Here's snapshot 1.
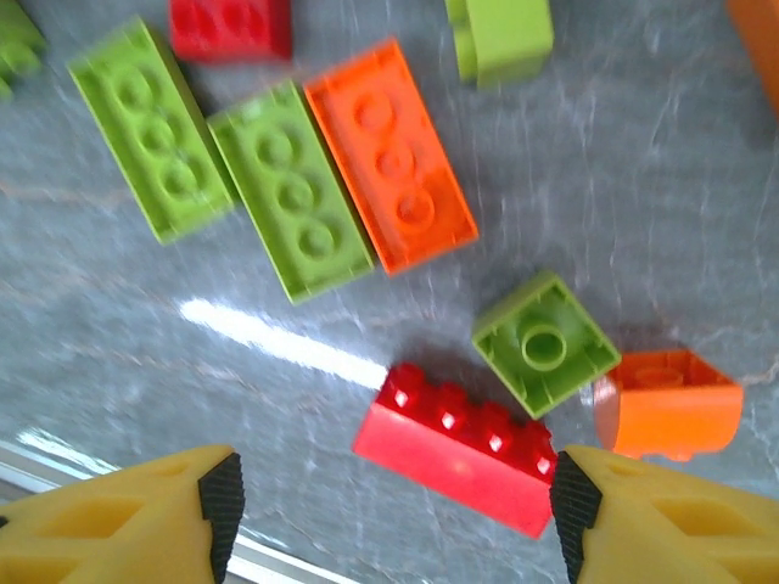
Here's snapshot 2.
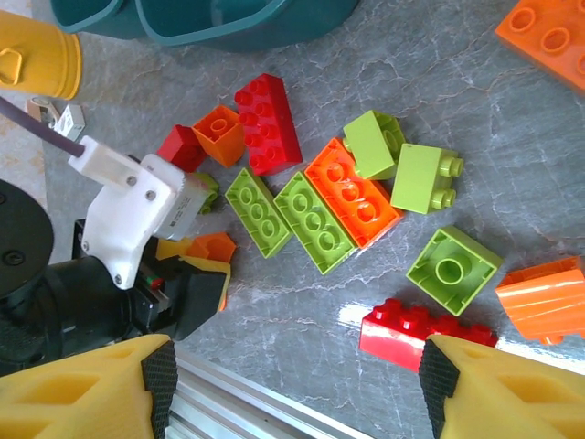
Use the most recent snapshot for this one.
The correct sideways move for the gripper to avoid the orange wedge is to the left.
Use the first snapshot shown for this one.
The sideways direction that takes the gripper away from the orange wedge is left.
